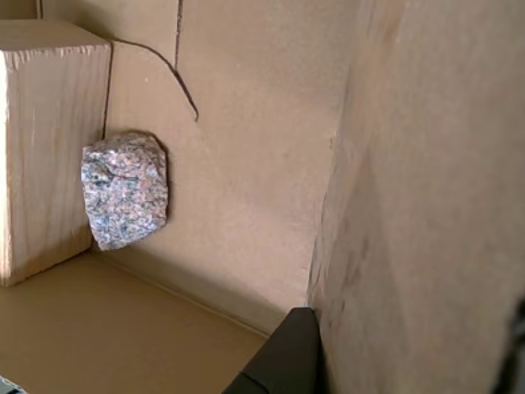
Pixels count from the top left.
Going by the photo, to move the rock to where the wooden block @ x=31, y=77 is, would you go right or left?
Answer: Left
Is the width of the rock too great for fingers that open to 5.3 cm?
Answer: Nope
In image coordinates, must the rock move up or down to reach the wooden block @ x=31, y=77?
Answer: Up
